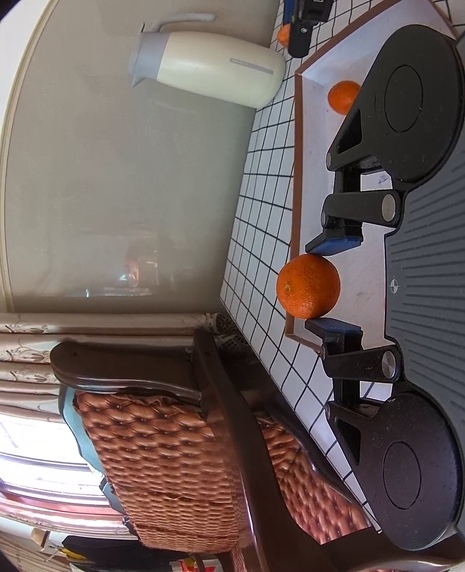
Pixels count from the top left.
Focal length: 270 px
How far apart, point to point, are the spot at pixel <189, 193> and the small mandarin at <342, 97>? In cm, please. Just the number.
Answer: 40
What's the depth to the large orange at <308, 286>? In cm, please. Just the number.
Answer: 13
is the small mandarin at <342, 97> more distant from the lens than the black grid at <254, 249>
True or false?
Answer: false
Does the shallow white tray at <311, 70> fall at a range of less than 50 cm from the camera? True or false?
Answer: true
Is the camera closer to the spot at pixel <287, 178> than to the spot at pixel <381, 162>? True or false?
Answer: false
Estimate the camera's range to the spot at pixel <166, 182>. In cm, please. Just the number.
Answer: 51
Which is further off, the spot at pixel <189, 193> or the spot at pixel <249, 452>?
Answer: spot at pixel <189, 193>
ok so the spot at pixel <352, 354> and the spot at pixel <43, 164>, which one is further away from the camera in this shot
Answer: spot at pixel <43, 164>
